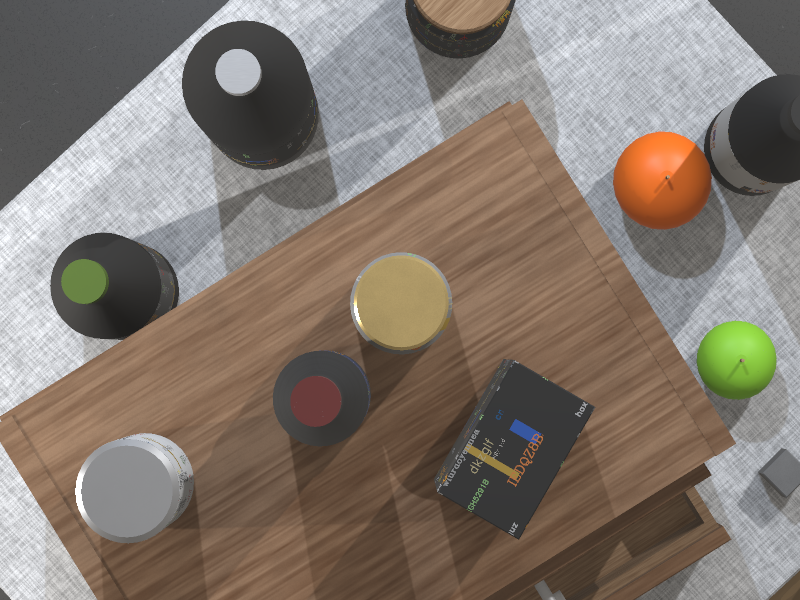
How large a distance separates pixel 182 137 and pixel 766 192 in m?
0.458

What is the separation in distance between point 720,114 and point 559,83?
135 mm

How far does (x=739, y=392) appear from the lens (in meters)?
1.979

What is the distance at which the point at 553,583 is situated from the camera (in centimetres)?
200.3

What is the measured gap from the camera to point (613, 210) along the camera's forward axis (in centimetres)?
202.8

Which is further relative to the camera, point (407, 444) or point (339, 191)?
point (339, 191)

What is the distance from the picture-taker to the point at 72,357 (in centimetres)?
202.6

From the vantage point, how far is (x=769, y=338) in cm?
199.1

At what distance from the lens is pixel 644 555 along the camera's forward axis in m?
1.978

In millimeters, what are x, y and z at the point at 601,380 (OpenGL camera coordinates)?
(137, -55, -1756)

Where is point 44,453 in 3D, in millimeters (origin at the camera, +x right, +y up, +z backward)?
(-242, -104, -1755)

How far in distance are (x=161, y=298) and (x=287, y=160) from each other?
17.8 cm

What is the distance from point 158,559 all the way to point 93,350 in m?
0.314

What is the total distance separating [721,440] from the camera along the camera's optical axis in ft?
5.756

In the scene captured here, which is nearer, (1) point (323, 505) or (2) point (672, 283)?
(1) point (323, 505)

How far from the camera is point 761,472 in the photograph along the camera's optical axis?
78.93 inches

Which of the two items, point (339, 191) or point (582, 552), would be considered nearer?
point (582, 552)
